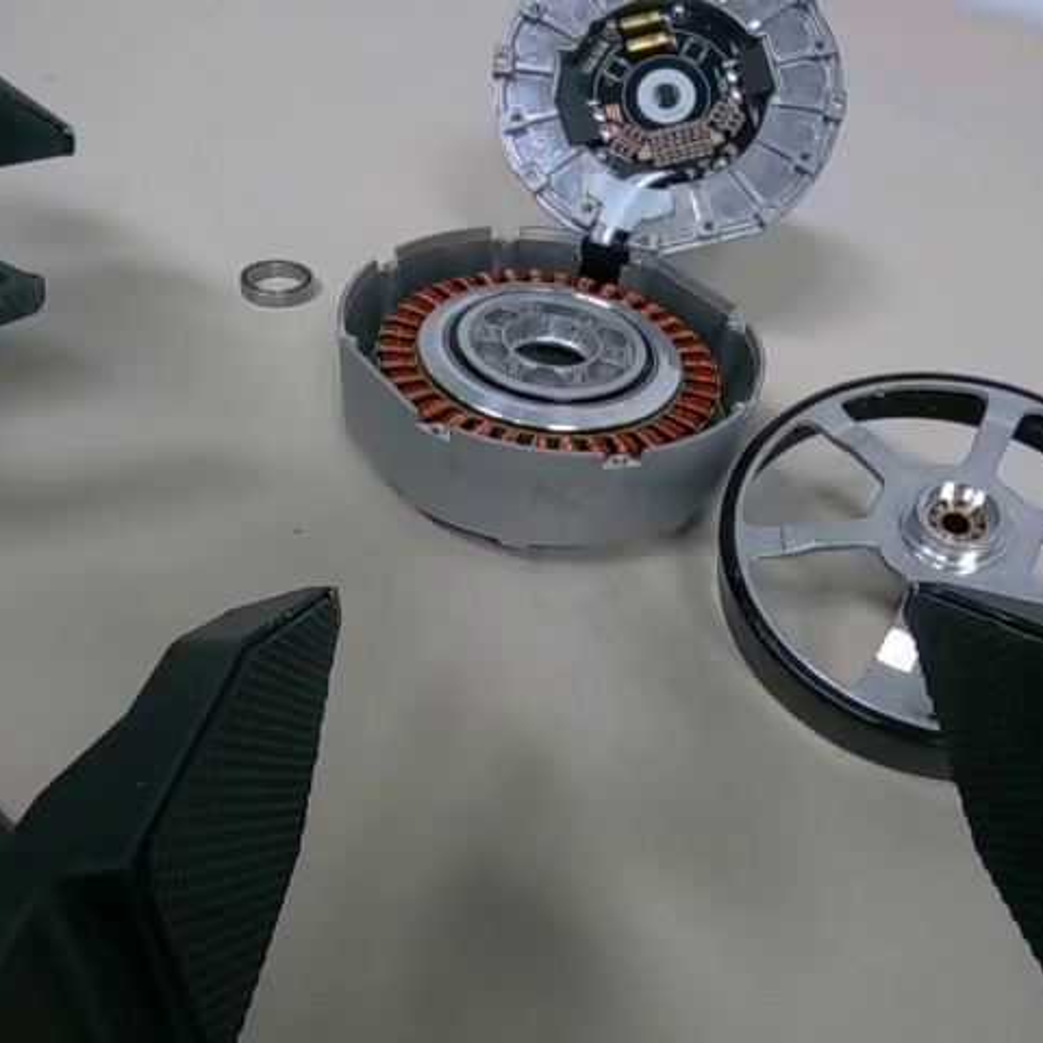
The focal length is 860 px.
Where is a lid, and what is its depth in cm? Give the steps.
Pixel: (663, 129)
Edge pixels: (500, 126), (837, 126)
Span in the image = 837 - 500 = 337 px
Physical span ≈ 8.7 cm
Distance from the camera = focal length · physical span / span in the image = 860 · 8.7 / 337 = 22.2 cm
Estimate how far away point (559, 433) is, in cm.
17.4
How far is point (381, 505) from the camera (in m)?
0.186
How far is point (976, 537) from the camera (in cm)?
15.4
